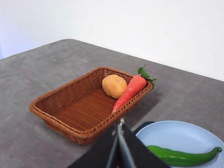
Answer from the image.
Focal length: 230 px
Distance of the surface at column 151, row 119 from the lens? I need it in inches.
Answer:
23.5 inches
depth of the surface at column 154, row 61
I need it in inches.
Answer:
35.6 inches
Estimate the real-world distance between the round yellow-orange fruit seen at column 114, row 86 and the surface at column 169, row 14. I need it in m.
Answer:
0.349 metres
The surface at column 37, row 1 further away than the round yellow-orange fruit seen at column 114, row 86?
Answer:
Yes
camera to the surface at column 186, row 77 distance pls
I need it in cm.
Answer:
79.7 centimetres
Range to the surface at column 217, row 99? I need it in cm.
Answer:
67.9 centimetres
